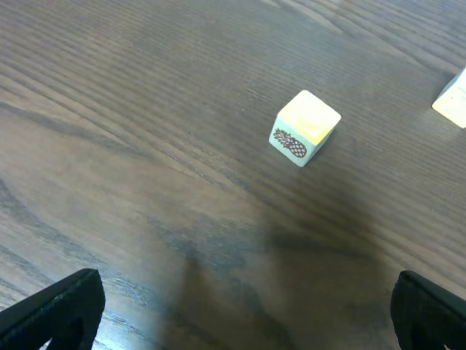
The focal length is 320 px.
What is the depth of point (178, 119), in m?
0.210
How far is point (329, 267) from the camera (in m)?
0.180
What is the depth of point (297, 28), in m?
0.263
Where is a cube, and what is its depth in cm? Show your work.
Position in the image: (306, 122)
Edges: (282, 151), (322, 101)
Size in the image = sqrt((322 - 282)^2 + (151 - 101)^2) = 64 px
True size: about 4.0 cm
Distance from the camera = focal length * true size / size in the image = 320 * 4.0 / 64 = 20.0 cm
